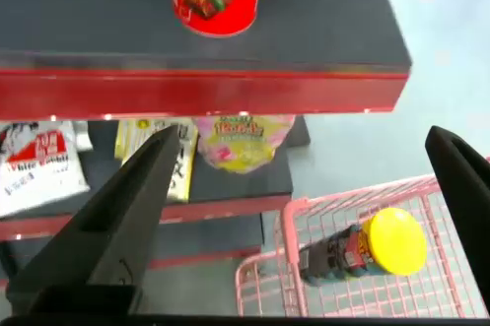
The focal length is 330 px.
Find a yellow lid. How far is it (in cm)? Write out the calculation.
Pixel: (393, 231)
Endpoints: (386, 208), (408, 274)
Size in pixels = sqrt((408 - 386)^2 + (274 - 208)^2) = 70 px
Real size: about 6.8 cm
Distance = focal length * real size / size in pixels = 330 * 6.8 / 70 = 32.1 cm
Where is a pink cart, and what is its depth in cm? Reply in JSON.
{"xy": [438, 293], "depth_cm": 112.3}
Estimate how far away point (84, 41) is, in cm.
21.7
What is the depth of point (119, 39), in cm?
22.3
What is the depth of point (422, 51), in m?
1.70
